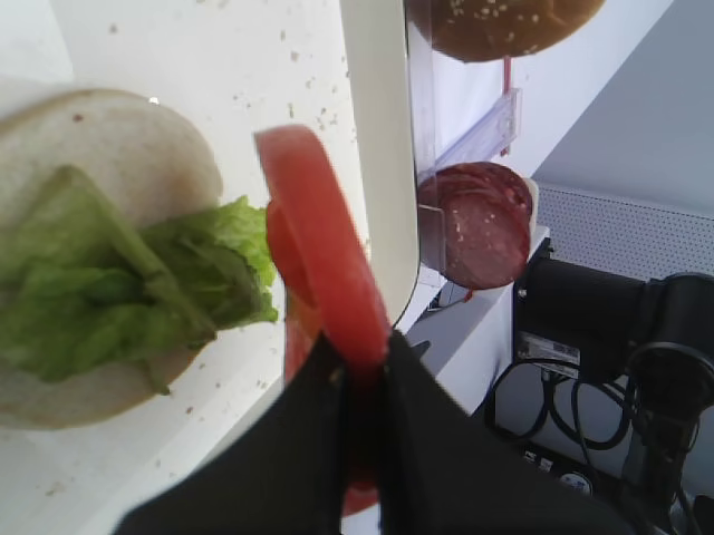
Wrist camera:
Input: What's the as-the-crow-flies distance from the tomato slice @ (x=318, y=255) to the lettuce @ (x=124, y=262)? In m, please.
Output: Best guess: 0.062 meters.
Input: Can you tell how far the tomato slice @ (x=318, y=255) is from the camera? In m, please.
Output: It's about 0.095 meters away.
Input: Please tell me the depth of the lettuce @ (x=124, y=262) as seen from the camera. In m, please.
Output: Estimated at 0.132 meters.
Input: How far should the jaws open to grab the tomato slice @ (x=318, y=255)? In m, please.
Output: 0.011 meters
Input: Actual length of the tomato slice @ (x=318, y=255), please. In m, please.
Output: close to 0.050 meters
